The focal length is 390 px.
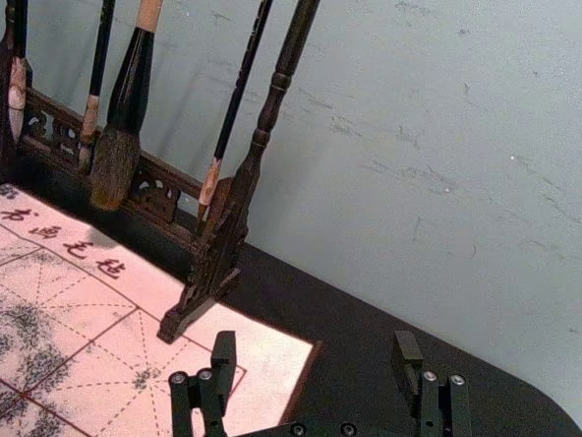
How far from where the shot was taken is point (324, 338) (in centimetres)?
35.3

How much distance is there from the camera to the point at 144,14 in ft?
0.838

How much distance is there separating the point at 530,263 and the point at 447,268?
2.94 inches

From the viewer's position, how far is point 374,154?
0.380m

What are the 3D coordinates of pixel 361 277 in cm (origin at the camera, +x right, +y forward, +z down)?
(7.7, 42.2, 6.4)

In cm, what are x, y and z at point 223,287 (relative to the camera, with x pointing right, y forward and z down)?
(-5.9, 34.3, 6.1)

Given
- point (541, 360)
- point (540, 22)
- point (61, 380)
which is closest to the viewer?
point (61, 380)

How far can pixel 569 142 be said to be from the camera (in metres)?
0.325

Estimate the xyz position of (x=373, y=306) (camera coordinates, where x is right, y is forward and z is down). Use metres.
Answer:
(0.090, 0.423, 0.097)

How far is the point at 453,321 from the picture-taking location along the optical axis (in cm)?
40.4

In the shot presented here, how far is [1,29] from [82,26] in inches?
4.76

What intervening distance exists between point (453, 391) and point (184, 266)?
28.6cm

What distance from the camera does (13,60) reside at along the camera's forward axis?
0.321 m

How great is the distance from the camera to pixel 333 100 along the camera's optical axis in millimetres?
378

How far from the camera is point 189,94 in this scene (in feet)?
1.385

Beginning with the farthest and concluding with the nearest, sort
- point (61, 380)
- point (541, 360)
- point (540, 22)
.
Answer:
point (541, 360) > point (540, 22) > point (61, 380)

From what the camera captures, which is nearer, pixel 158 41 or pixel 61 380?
pixel 61 380

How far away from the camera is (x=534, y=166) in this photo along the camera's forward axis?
33.9cm

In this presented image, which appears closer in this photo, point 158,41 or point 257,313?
point 257,313

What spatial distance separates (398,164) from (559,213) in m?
0.150

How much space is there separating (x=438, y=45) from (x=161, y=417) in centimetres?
35.9

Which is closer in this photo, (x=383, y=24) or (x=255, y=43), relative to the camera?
(x=255, y=43)

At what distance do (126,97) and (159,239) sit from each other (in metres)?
0.159
